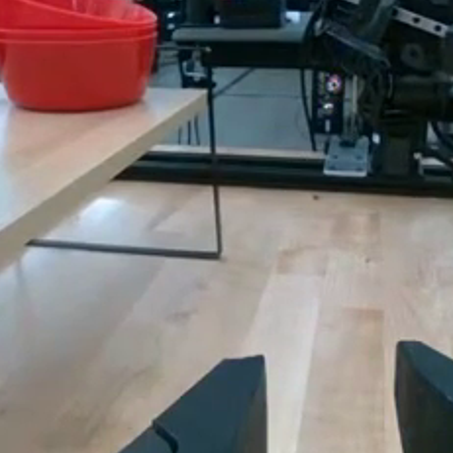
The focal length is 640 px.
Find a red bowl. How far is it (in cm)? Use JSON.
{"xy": [65, 77], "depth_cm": 40.5}
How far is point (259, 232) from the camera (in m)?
0.624
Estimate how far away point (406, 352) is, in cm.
10.1
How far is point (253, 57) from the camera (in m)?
1.114
